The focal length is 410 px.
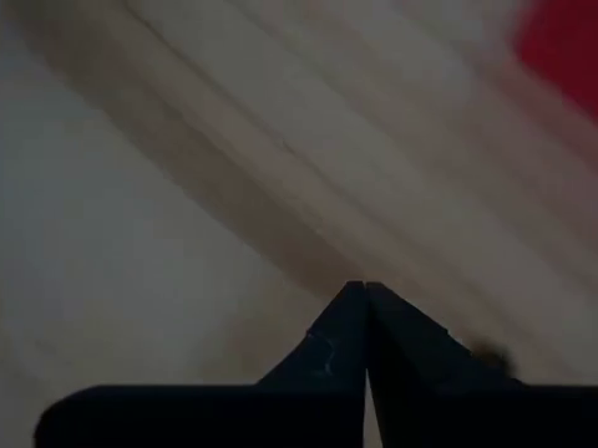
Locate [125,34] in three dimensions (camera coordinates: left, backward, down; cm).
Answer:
(8.9, -21.4, -9.8)

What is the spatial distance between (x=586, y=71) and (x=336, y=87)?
0.397 ft

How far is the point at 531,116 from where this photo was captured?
189 millimetres

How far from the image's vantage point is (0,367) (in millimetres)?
197

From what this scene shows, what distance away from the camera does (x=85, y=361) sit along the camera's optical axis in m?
0.193

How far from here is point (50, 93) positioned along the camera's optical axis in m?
0.213

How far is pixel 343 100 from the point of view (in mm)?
199

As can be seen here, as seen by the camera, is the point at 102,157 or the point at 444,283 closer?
the point at 444,283

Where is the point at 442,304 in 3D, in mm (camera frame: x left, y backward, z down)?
(-66, -182, 37)

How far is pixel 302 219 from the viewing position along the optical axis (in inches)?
7.59

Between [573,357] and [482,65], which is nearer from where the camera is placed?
[573,357]

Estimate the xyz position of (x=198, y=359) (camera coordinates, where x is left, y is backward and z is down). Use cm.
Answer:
(4.6, -18.9, 6.2)

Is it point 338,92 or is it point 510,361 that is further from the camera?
point 338,92

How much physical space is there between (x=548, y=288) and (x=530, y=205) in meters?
0.039

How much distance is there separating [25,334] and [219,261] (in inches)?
3.87

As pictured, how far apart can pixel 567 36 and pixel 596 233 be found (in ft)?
0.318

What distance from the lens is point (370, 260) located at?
0.187 meters

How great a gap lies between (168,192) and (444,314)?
143 mm

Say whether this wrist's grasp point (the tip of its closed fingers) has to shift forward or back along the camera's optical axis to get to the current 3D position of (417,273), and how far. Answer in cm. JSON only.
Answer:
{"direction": "forward", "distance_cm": 7.6}

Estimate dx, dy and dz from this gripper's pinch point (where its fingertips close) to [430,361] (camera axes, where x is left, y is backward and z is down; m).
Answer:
(-0.003, 0.047, 0.002)

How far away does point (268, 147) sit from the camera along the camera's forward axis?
199 mm

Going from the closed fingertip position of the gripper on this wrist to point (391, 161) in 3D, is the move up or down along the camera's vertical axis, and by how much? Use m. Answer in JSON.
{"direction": "up", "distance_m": 0.049}

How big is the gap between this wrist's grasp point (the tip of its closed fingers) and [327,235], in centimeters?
8.4

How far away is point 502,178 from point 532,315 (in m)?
0.065

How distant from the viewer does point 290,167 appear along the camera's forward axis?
197 mm
